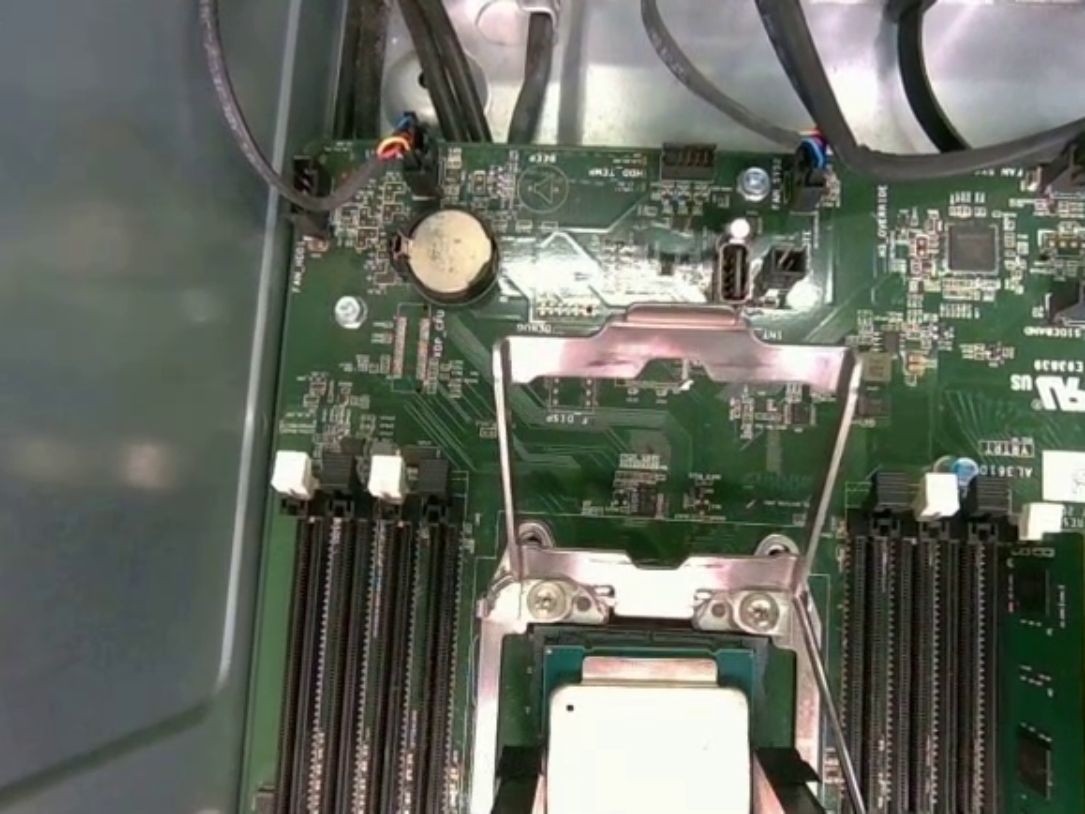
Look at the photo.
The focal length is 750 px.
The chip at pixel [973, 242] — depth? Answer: around 6.8 inches
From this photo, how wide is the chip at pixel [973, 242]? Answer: around 0.5 inches
